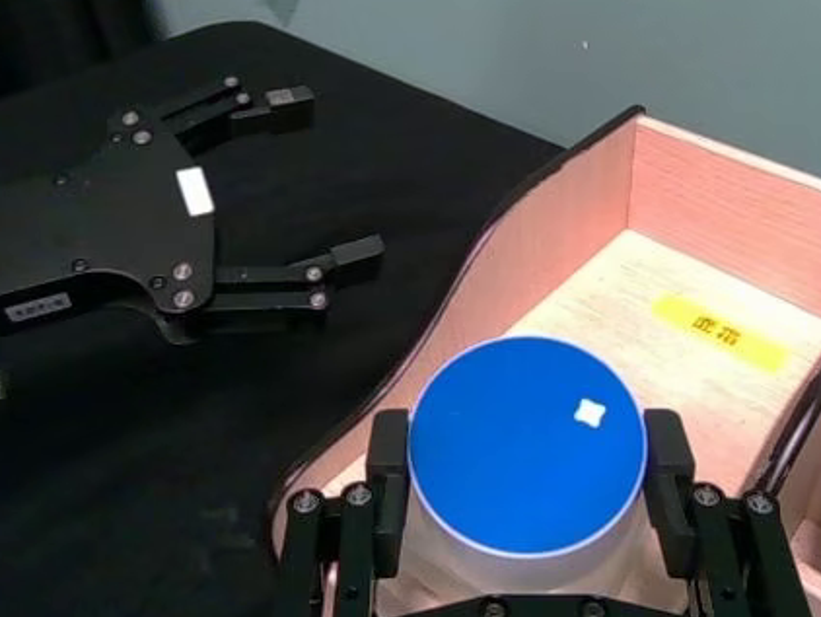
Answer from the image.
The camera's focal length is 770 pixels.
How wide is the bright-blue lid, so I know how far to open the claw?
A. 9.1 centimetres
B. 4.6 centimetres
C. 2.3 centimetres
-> B. 4.6 centimetres
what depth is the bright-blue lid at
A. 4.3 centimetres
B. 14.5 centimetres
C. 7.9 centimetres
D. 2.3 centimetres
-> B. 14.5 centimetres
